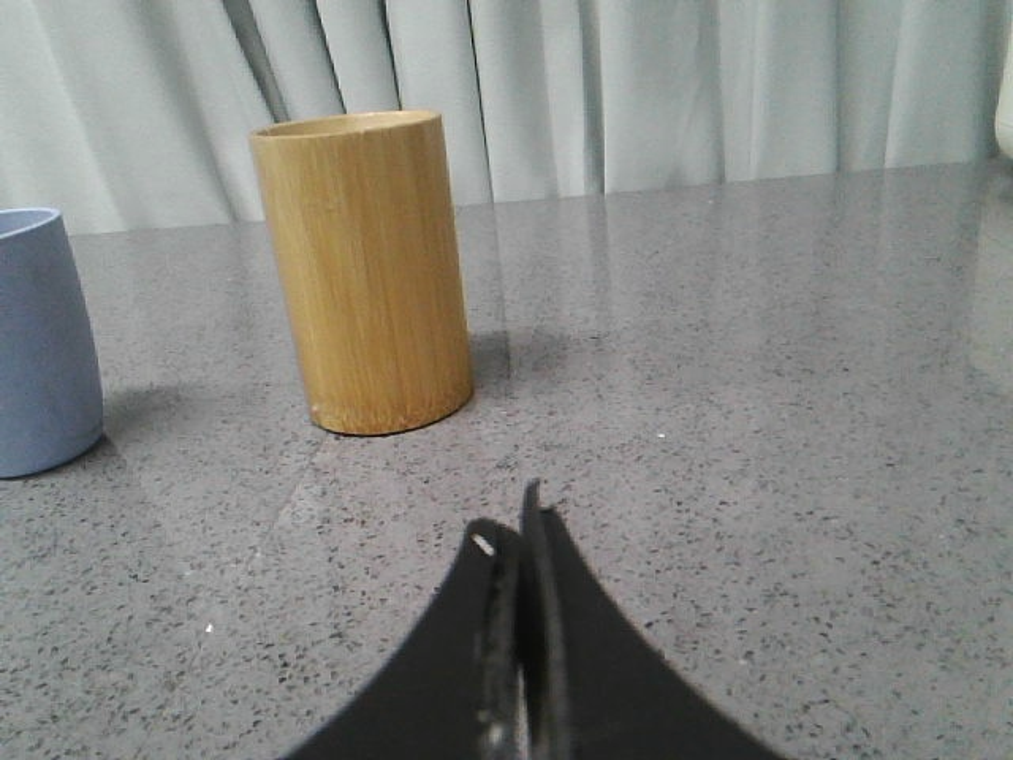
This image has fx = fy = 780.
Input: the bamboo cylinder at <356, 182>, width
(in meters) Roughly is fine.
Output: Roughly 0.08 m.
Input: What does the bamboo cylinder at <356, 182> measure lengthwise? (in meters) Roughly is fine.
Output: Around 0.15 m long.
